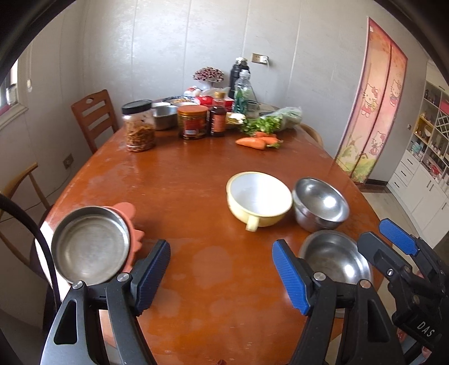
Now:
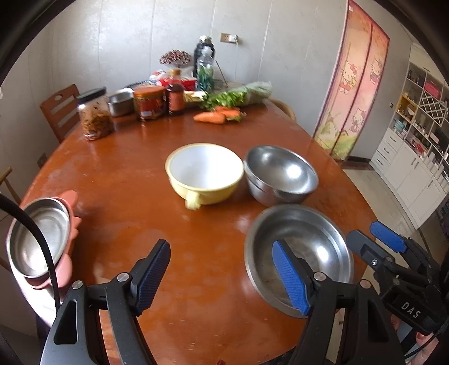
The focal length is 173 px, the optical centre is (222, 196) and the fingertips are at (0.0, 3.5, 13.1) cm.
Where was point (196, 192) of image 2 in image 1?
[256, 217]
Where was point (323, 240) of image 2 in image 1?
[350, 260]
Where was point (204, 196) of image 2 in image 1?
[262, 220]
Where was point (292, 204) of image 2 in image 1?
[329, 230]
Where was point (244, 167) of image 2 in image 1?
[292, 197]
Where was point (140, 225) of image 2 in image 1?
[201, 242]
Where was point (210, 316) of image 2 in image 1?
[265, 320]
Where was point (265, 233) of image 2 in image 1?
[309, 253]
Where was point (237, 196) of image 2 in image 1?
[284, 220]
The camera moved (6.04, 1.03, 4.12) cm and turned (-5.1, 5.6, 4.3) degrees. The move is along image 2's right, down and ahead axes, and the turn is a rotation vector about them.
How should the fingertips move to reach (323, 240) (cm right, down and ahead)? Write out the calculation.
In image 1: (350, 260)
Lens distortion: too large to triangulate
Estimated depth: about 20.7 cm
Right of the camera: about 14.3 cm
Down from the camera: about 6.3 cm
From the fingertips = (right, down, depth) - fingertips = (14.3, 6.3, 20.7) - (0.0, 3.5, 13.1) = (14.3, 2.8, 7.6) cm
Between the fingers? no
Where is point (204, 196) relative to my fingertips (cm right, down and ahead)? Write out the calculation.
In image 1: (262, 220)
Lens distortion: small
With the camera's turn undone = (262, 220) rotated by (5.1, -5.6, -4.3) degrees = (245, 202)
Parallax in x = 245 - 204 = 41 px
Pixels from centre = 245 - 222 = 23 px
Depth = (focal length * move right - pixels from centre * move ahead) / parallax = (173 * 6.04 - 23 * 4.12) / 41 = (1044.92 - 94.76) / 41 = 950.16 / 41 = 23.2 cm
Right of the camera = (x - centre x) * depth / focal length = (204 - 222) * 23.2 / 173 = -2.4 cm
Down from the camera = (y - centre y) * depth / focal length = (196 - 196) * 23.2 / 173 = 0.0 cm
From the fingertips = (right, down, depth) - fingertips = (-2.4, 0.0, 23.2) - (0.0, 3.5, 13.1) = (-2.4, -3.5, 10.1) cm
Between the fingers? no
